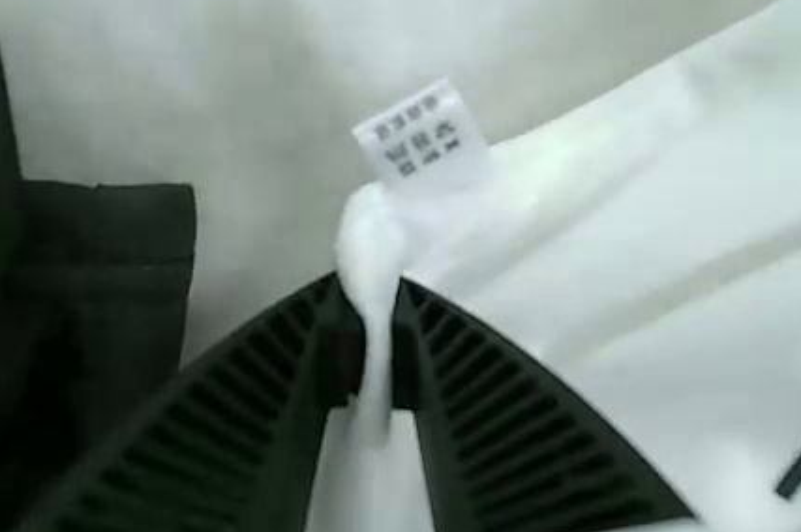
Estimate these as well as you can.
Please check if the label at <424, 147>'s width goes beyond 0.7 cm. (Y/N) Y
